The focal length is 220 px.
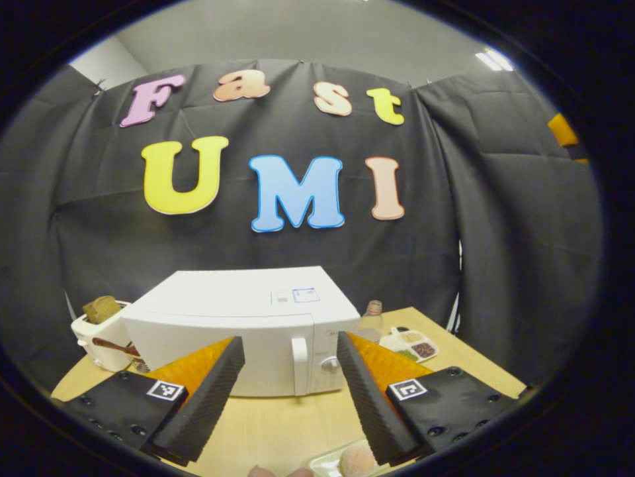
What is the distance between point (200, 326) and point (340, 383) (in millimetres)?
322

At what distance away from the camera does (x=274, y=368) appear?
0.31 meters

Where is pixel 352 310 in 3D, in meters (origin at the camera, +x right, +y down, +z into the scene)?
(0.063, 0.139, 0.342)

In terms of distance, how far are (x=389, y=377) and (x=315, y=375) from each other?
1.110 feet

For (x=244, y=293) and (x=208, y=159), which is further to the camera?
(x=208, y=159)

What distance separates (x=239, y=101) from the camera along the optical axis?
27.43 inches

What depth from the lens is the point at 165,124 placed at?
59.0cm

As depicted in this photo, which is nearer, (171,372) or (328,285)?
(171,372)

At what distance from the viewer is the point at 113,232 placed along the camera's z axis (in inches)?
20.94

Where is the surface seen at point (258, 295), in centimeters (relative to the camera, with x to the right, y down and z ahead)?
(-11.5, 13.1, 39.6)

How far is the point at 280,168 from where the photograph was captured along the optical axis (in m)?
0.76

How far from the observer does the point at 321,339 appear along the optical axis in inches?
12.43

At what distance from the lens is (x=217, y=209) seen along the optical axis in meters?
0.71

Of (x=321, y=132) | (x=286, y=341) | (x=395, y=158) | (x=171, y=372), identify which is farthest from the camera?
(x=395, y=158)

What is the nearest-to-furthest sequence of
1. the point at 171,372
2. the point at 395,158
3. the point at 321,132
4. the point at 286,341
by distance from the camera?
the point at 171,372 → the point at 286,341 → the point at 321,132 → the point at 395,158

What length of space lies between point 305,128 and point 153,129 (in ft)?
2.19

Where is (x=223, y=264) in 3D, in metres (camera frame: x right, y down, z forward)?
(-0.350, 0.109, 0.732)

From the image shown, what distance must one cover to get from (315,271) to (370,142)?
0.76m

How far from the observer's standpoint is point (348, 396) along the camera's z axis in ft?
1.16

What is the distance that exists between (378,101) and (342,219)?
0.83 metres

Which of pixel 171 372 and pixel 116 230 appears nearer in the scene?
pixel 171 372

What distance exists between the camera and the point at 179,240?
65.8 centimetres

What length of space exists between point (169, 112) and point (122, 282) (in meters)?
0.86
